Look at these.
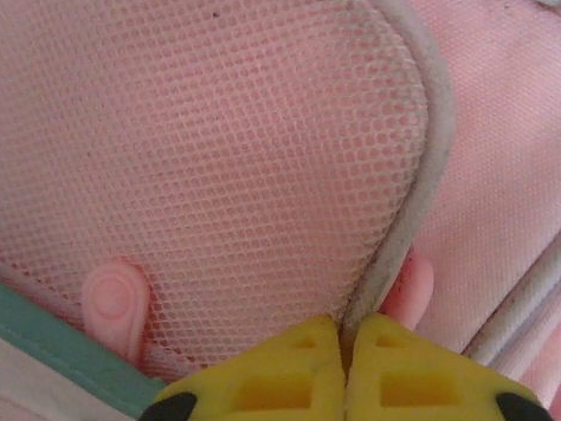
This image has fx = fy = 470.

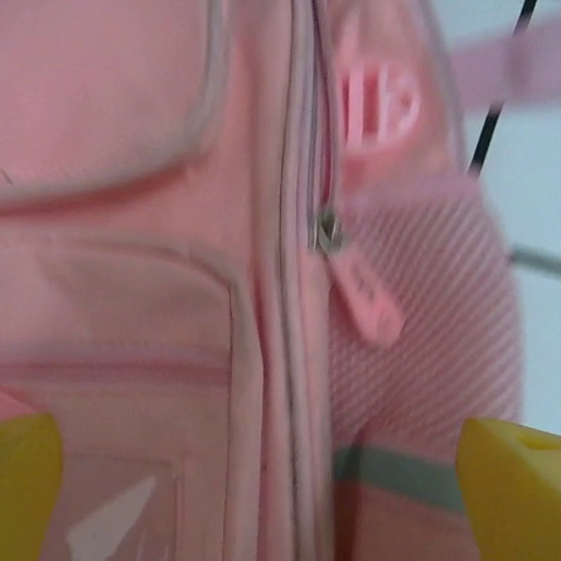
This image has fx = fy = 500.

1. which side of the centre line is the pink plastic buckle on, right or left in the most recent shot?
right
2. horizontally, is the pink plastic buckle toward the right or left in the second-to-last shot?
left
